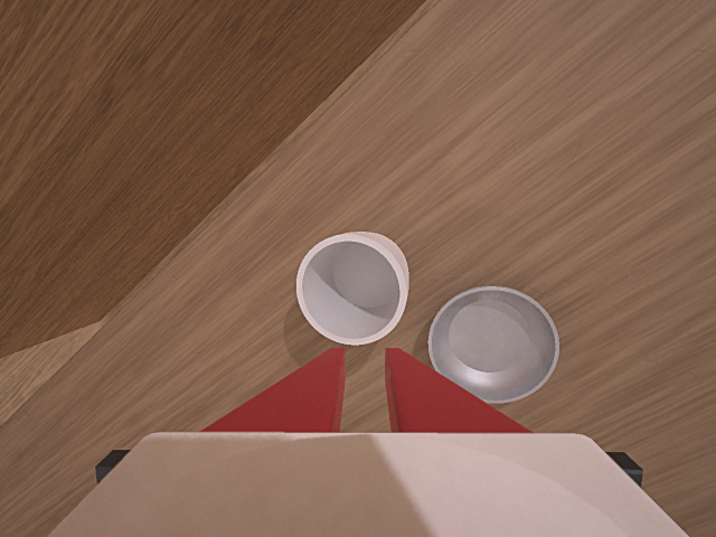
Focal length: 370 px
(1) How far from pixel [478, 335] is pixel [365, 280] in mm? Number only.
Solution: 104
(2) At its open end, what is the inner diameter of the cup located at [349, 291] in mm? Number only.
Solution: 71
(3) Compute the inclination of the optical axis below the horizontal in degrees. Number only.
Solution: 72
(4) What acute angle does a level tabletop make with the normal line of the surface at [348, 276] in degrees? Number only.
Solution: 90
